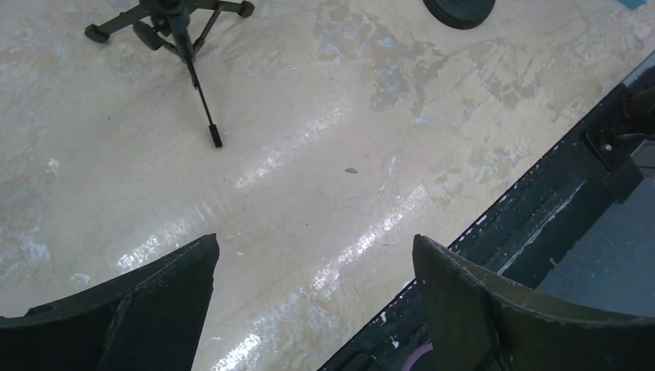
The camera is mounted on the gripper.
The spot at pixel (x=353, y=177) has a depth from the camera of 0.372 m.
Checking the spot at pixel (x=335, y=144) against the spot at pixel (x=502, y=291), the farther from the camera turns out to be the spot at pixel (x=335, y=144).
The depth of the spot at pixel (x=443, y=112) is 0.411 m.
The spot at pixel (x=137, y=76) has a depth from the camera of 0.326 m.
